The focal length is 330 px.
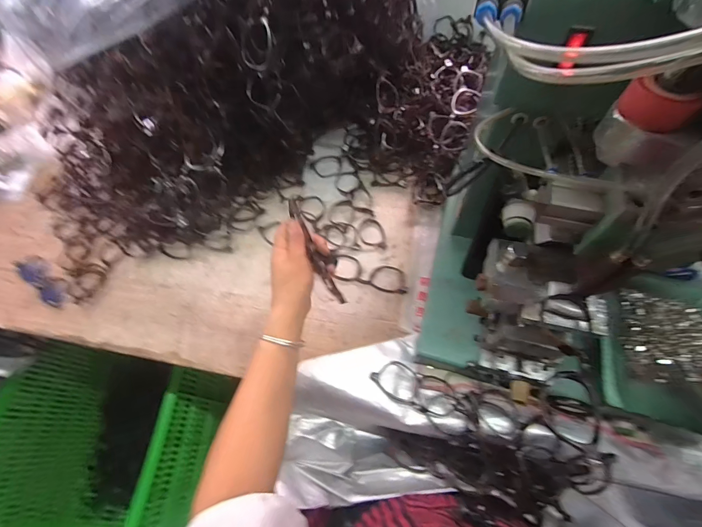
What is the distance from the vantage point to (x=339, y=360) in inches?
19.63

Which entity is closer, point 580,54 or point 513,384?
point 580,54

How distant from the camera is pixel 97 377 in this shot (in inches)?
58.45

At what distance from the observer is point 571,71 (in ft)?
0.567

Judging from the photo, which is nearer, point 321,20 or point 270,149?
point 321,20

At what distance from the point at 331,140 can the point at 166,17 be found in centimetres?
41.4

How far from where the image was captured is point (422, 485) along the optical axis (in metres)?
0.446

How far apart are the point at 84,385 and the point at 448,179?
5.643 ft

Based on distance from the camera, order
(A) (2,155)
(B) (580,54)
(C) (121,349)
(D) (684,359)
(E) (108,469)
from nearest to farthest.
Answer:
(B) (580,54) < (D) (684,359) < (C) (121,349) < (A) (2,155) < (E) (108,469)

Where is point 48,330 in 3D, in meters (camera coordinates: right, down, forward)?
(-0.568, 0.125, 0.614)

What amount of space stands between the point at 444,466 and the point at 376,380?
0.144 metres

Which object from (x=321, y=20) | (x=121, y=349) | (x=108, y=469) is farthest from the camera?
(x=108, y=469)

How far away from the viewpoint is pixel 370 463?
47.3 centimetres

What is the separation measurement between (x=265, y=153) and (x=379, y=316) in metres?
0.409

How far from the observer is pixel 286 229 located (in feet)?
1.484

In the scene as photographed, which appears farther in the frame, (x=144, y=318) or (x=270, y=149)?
(x=270, y=149)

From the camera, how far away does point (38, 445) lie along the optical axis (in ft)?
3.897

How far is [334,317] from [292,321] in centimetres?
14.6

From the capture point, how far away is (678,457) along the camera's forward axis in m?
0.416

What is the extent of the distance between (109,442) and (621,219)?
6.070ft

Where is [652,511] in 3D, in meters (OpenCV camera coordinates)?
(0.579, 0.477, 0.629)

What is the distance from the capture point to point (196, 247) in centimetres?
65.7

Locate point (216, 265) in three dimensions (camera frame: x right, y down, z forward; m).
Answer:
(-0.262, 0.004, 0.639)
